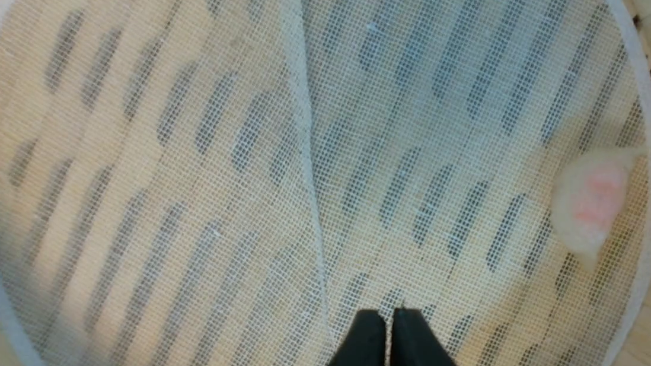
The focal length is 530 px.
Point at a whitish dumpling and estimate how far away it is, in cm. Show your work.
Position in the image: (592, 179)
Opposite edges: (565, 245), (610, 148)
Apparent size = sqrt((610 - 565)^2 + (245 - 148)^2) = 107 px
Physical size: about 3.7 cm
Depth = focal length * physical size / apparent size = 530 * 3.7 / 107 = 18.3 cm
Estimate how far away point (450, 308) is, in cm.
19.8
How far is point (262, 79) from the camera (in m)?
0.187
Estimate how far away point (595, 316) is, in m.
0.199
